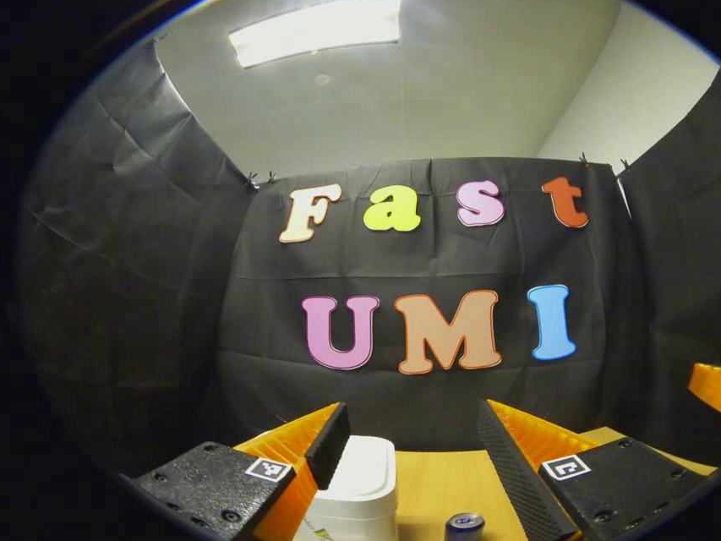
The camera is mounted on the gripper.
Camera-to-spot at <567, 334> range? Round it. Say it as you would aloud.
sixty-six centimetres
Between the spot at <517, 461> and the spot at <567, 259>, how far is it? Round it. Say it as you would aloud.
ninety-seven centimetres
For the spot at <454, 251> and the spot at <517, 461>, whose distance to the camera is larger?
the spot at <454, 251>
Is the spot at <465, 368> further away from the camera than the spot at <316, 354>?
no
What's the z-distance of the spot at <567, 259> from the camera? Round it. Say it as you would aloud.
seventy-four centimetres
